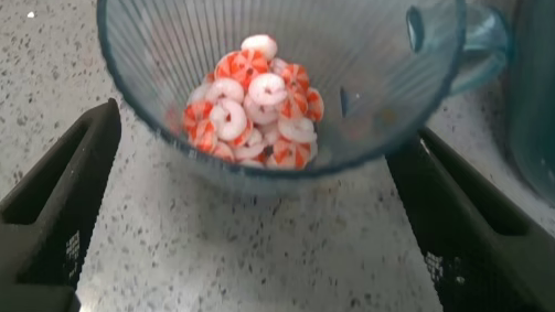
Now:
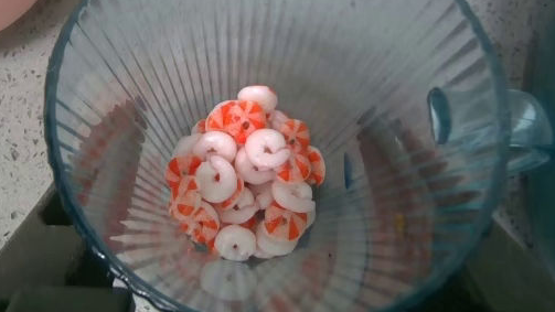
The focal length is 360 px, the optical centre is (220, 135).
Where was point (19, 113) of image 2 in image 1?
[58, 39]
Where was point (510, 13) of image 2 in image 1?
out of view
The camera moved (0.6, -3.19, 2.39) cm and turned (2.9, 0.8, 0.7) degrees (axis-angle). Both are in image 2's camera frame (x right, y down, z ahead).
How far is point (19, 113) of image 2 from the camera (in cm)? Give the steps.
Match in image 1: (58, 39)
Lens distortion: small
Corrected for the turn = (58, 39) rotated by (-2.9, -0.8, -0.7) degrees = (53, 60)
Disparity in y = 60 − 113 = -53 px
Pixels from centre = 60 − 135 = -75 px
Depth = (focal length × move down − pixels from centre × move ahead) / disparity = (360 × (-3.19) − (-75) × 2.39) / (-53) = (-1148.4 − (-179.25)) / (-53) = -969.15 / (-53) = 18.3 cm
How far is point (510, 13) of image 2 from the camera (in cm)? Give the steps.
Match in image 1: out of view, so can't triangulate
Estimated depth ≈ 19.9 cm
